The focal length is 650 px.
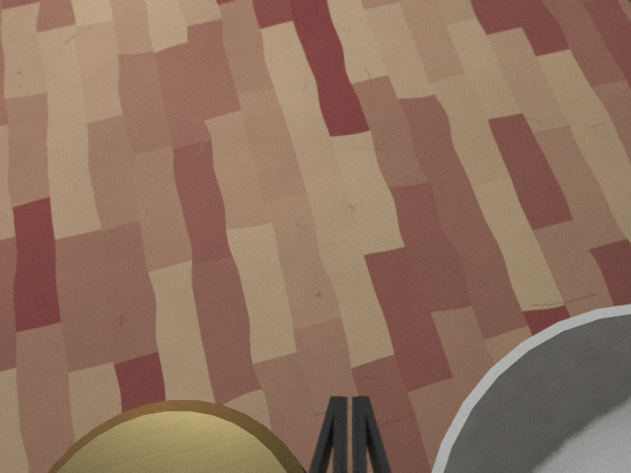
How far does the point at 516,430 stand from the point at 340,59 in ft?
0.557

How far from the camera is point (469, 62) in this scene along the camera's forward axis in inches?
10.98

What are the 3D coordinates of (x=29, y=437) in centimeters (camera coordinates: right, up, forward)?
(-9.6, -6.7, 22.4)

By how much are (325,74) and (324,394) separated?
137 millimetres

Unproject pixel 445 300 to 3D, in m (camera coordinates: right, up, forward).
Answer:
(0.047, -0.023, 0.233)

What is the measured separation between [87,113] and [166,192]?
0.054 meters

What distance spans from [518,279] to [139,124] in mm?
165

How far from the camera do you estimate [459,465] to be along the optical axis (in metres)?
0.184

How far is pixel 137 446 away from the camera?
7.28 inches

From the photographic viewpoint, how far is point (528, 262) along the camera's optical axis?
0.778 feet

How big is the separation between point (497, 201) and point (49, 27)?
8.44 inches

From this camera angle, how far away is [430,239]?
24.4 cm

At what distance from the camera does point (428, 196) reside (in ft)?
0.827

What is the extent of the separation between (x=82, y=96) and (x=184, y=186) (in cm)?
6.7

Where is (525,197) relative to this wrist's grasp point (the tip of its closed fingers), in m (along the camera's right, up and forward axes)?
(0.075, 0.049, 0.120)

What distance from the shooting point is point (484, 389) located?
180mm

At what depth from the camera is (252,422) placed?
0.618ft

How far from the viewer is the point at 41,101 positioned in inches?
11.21

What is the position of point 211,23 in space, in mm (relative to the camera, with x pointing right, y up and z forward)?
(-47, 97, 298)
